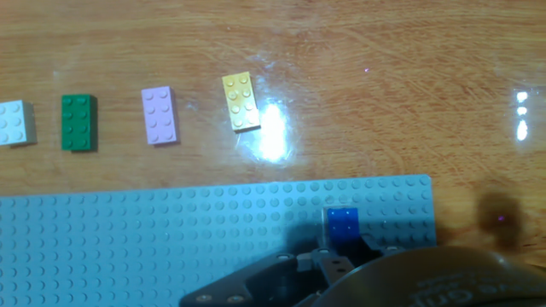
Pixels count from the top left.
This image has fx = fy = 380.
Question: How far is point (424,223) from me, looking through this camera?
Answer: 218 mm

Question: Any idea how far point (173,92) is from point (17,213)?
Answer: 113 mm

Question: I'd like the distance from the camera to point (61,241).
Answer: 221 mm

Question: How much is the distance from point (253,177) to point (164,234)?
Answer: 60 mm

